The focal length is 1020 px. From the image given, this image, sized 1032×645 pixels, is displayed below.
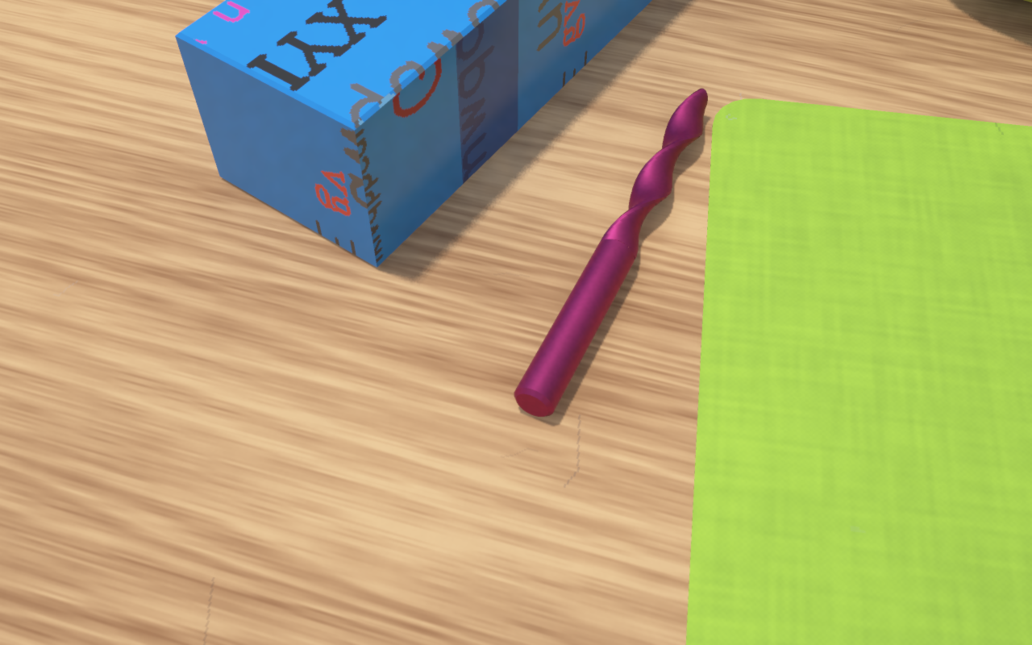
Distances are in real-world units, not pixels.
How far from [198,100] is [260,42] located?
2.4 centimetres

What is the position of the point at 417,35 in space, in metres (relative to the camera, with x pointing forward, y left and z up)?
(0.204, 0.020, 0.057)

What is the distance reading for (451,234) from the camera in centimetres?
22.7

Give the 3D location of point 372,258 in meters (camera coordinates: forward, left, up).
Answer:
(0.218, 0.031, 0.014)

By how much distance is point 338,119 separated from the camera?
190mm

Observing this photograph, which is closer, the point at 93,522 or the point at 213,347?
the point at 93,522

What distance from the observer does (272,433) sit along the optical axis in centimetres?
19.6

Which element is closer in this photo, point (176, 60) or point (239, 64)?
point (239, 64)

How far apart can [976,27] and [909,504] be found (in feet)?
0.488

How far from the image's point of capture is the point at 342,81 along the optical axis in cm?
19.5

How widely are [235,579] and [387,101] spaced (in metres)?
0.091

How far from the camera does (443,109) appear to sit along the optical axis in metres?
0.212

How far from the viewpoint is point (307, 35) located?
20.4cm

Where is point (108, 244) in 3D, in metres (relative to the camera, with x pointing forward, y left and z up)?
(0.225, 0.090, 0.017)

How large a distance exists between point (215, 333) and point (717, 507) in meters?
0.106

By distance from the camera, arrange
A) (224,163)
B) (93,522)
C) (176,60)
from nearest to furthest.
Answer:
(93,522) < (224,163) < (176,60)

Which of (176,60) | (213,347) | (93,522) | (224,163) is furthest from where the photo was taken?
(176,60)

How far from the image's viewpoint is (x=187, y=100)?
0.831ft

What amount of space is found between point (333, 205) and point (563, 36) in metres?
0.072

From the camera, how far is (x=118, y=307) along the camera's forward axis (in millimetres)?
214

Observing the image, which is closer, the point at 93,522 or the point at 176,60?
the point at 93,522

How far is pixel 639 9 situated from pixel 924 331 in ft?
0.385

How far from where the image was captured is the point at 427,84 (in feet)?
0.663
